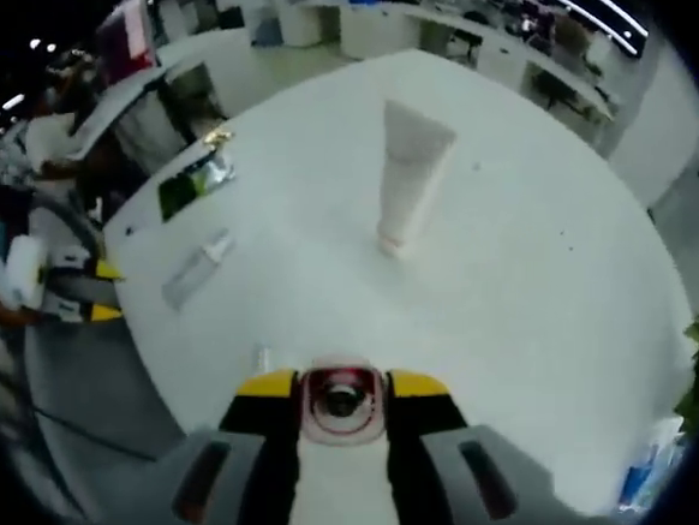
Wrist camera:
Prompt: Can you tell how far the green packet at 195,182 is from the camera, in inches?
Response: ~14.5 inches.

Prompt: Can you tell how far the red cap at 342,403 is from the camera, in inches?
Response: ~3.3 inches.

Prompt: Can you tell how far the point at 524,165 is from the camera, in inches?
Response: ~15.4 inches.

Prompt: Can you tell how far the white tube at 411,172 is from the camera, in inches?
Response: ~7.4 inches.

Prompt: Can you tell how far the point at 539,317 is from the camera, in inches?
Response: ~10.4 inches.

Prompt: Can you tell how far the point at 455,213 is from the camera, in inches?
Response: ~13.1 inches.

